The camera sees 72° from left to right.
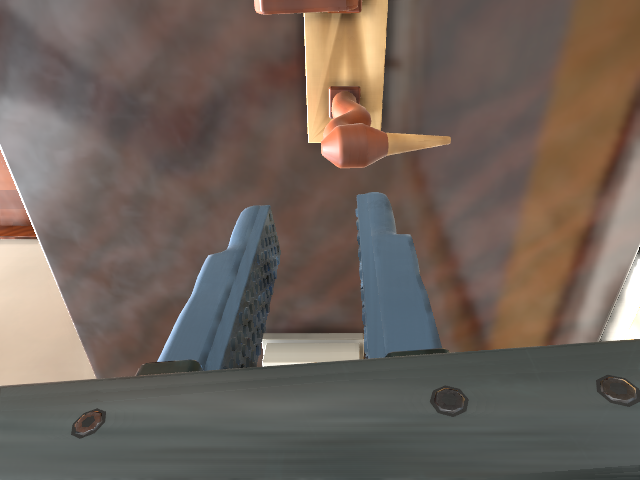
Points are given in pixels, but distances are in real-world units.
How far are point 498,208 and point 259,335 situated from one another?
0.246 meters

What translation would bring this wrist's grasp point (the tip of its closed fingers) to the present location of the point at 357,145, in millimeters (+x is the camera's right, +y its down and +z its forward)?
(16, -34, 28)

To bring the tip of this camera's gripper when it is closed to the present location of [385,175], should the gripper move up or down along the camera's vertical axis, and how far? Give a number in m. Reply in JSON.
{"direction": "up", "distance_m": 0.039}

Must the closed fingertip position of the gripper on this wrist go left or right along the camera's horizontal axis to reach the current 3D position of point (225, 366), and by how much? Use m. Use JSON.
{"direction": "left", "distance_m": 0.018}

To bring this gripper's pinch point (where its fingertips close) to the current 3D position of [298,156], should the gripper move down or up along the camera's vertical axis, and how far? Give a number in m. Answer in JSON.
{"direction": "up", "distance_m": 0.051}

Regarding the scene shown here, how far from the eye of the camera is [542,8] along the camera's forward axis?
245 millimetres

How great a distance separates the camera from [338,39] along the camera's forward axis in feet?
0.780

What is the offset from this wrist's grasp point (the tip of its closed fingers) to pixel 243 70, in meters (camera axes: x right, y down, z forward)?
(-0.046, -0.099, 0.117)

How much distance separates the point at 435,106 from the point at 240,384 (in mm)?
250

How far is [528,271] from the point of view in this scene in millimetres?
337

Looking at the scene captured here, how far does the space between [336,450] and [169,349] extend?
0.169ft

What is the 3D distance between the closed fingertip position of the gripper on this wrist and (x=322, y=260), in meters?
0.189

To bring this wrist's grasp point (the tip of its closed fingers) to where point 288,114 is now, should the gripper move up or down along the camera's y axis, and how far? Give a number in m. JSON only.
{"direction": "up", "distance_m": 0.075}

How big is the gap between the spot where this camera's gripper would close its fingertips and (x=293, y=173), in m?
0.157

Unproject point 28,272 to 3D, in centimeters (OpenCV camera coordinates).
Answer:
(-81.5, 9.1, 122.8)

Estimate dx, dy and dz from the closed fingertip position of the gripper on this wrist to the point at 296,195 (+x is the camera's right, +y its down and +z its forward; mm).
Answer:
(-16, -26, 160)

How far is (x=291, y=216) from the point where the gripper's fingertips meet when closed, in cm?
17.1

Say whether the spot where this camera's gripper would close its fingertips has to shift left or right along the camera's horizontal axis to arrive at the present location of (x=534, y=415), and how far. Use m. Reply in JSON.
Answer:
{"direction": "right", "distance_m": 0.027}

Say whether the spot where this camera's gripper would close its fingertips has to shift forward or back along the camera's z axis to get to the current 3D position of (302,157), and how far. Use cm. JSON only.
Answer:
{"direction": "forward", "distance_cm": 14.5}

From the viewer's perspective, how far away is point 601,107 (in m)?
0.271
